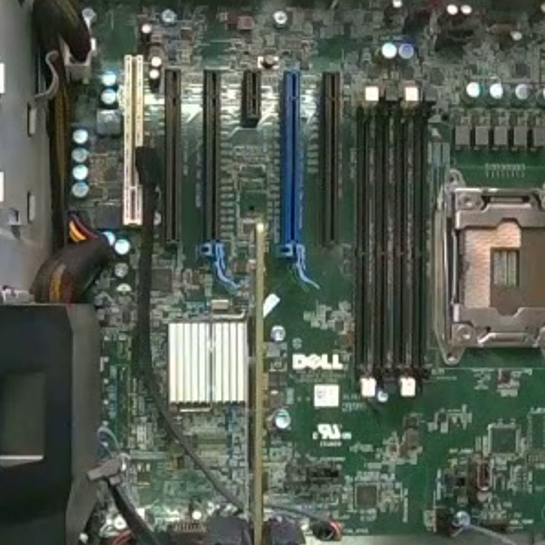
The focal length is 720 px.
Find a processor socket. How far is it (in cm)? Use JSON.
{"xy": [507, 266], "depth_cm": 38.2}
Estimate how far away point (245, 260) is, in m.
0.380
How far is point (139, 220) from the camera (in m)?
0.364
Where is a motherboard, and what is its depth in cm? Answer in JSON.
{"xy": [408, 132], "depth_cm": 37.9}
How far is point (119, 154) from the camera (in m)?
0.376
